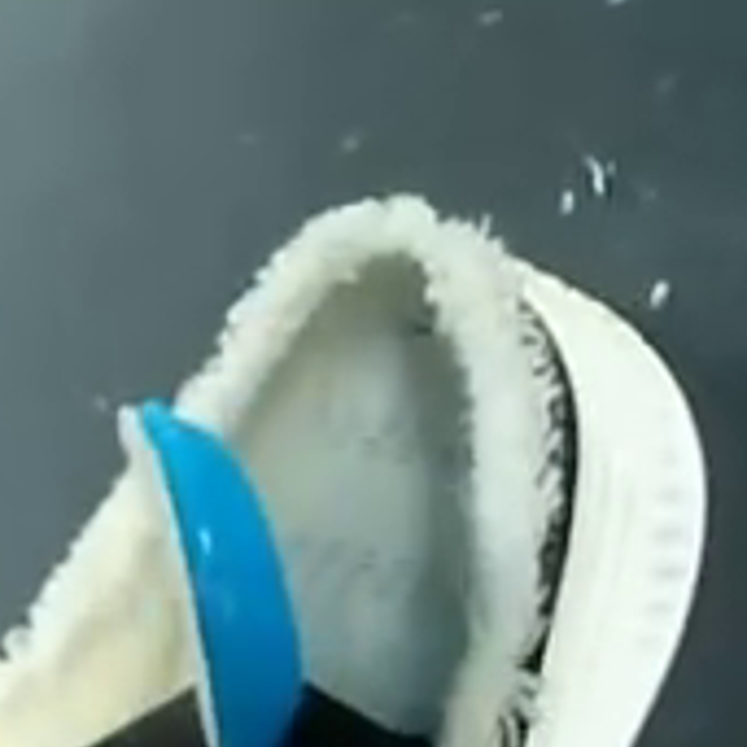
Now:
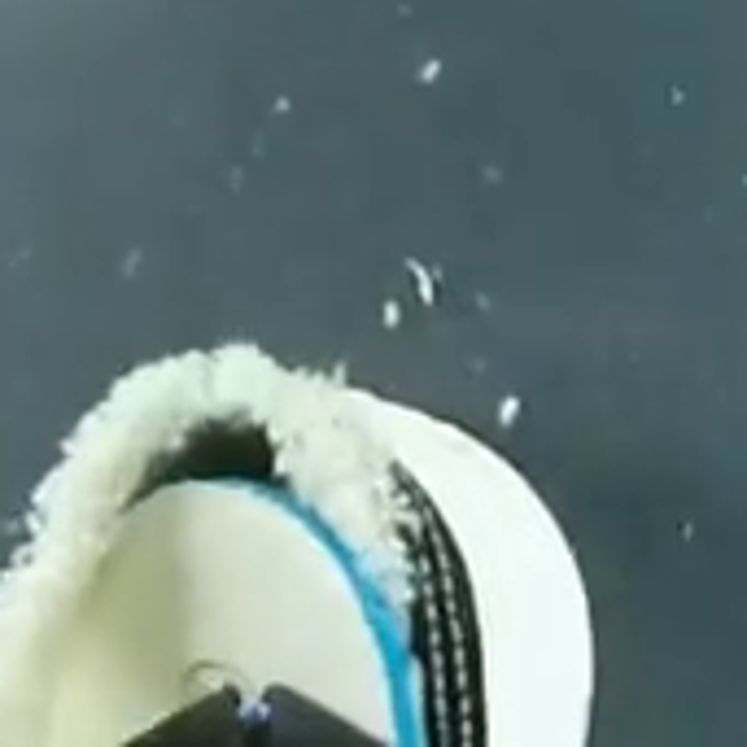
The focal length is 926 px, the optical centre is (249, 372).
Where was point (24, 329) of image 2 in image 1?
[244, 199]
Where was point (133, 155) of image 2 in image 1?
[355, 52]
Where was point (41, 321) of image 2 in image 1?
[260, 192]
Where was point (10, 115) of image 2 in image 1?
[249, 13]
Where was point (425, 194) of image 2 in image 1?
[606, 100]
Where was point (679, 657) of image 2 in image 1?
out of view
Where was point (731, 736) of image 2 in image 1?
out of view
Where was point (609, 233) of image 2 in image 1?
out of view
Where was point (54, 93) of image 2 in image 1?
out of view
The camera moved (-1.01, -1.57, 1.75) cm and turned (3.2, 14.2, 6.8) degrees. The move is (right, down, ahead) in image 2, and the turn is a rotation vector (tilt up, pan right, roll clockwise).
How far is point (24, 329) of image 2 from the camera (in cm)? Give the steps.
Same point in image 1: (244, 199)
Lens distortion: small
Corrected for the turn = (244, 199) rotated by (-3.2, -14.2, -6.8) degrees = (-7, 263)
Disparity in y = 263 - 329 = -66 px
Pixels from centre = 263 - 372 = -109 px
Depth = (focal length * move down - pixels from centre * move ahead) / disparity = (926 * (-1.57) - (-109) * 1.75) / (-66) = (-1453.82 - (-190.75)) / (-66) = -1263.07 / (-66) = 19.1 cm
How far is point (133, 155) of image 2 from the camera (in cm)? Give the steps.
Same point in image 1: (355, 52)
Lens distortion: too large to triangulate
Depth by eye ≈ 18.1 cm
